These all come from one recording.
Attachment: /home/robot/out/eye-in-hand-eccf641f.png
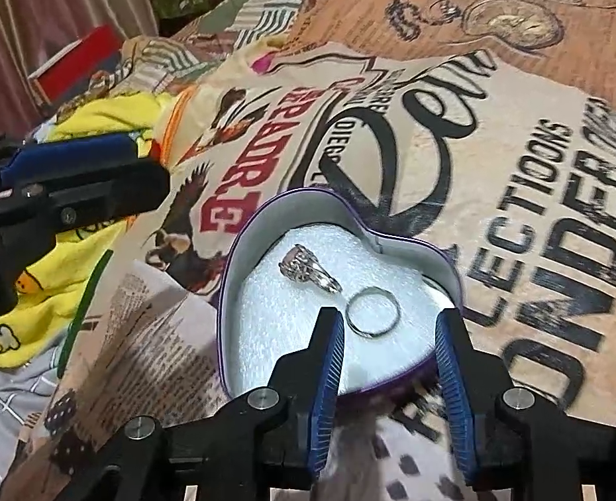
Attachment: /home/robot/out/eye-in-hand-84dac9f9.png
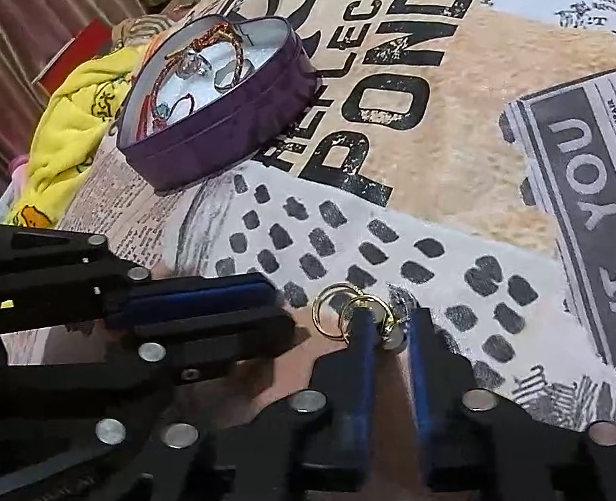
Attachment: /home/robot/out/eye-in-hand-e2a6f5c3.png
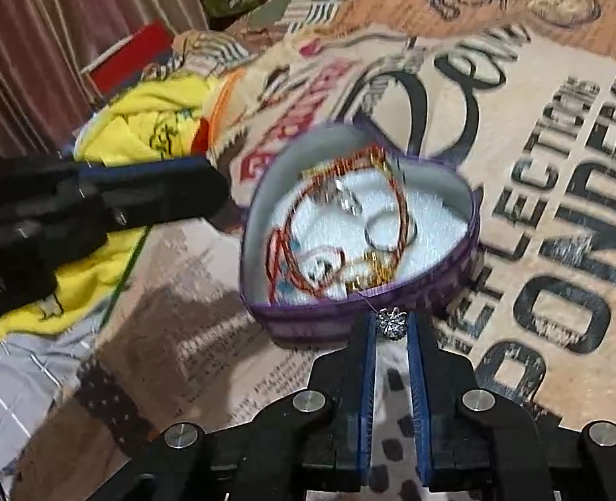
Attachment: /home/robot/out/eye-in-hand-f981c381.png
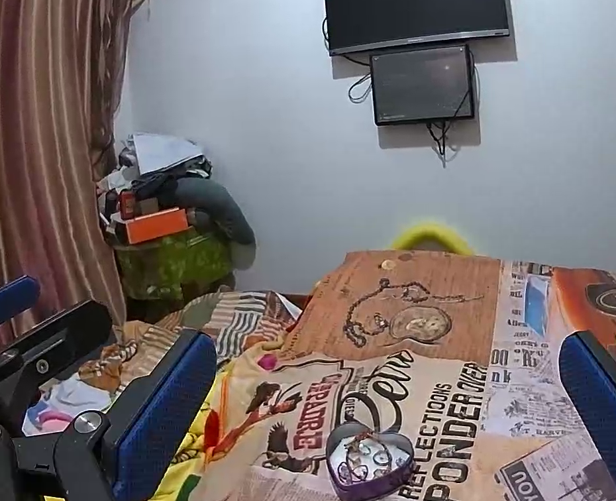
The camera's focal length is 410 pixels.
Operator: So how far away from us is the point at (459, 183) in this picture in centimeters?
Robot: 153.2 cm
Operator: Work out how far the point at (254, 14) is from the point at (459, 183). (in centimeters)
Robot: 125.0 cm
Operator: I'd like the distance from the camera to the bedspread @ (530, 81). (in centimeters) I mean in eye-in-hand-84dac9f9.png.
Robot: 13.3 cm
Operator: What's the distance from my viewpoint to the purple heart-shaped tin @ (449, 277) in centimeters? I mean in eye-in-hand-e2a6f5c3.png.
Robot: 14.6 cm
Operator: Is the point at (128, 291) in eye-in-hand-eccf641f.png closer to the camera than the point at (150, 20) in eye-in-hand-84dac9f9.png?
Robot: yes
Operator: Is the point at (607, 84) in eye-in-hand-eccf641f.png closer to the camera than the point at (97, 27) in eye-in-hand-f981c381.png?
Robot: yes
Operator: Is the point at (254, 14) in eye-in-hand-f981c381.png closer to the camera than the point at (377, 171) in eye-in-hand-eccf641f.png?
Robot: no
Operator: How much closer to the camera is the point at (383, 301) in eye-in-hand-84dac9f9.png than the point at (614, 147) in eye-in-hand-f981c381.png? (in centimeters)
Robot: 105.9 cm
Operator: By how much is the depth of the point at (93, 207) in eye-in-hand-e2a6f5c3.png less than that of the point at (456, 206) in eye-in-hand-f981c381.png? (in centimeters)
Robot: 146.3 cm
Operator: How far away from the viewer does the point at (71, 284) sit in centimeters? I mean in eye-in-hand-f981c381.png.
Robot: 177.6 cm
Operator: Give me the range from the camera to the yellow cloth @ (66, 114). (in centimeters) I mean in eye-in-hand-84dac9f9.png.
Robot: 48.6 cm
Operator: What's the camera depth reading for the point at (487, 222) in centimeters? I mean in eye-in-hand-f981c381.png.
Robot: 152.8 cm
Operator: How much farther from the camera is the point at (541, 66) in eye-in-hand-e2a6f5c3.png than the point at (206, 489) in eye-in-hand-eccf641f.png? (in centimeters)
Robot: 16.1 cm
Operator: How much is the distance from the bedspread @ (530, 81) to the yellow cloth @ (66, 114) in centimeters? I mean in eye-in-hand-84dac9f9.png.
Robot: 57.4 cm
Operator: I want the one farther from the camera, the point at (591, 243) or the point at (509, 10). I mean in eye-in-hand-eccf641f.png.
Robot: the point at (509, 10)
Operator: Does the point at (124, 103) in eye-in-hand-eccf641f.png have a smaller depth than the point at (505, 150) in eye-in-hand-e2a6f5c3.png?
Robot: no
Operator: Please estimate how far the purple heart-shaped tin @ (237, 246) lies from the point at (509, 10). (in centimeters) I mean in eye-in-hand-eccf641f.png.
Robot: 47.7 cm
